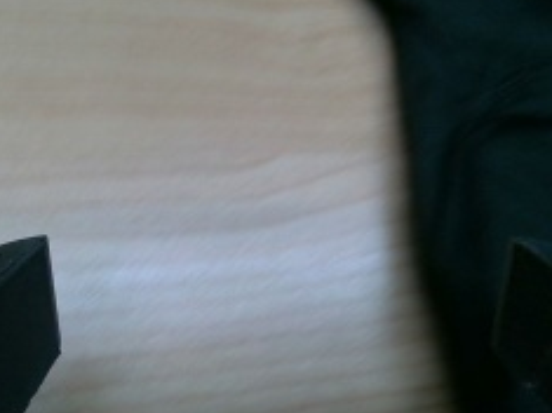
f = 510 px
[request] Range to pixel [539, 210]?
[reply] Close to 14.8 cm.
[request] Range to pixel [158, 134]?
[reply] Close to 14.2 cm.
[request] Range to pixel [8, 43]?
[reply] Close to 14.8 cm.
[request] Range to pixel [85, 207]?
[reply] Close to 12.6 cm.
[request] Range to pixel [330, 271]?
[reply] Close to 13.1 cm.
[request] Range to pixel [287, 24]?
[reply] Close to 17.5 cm.
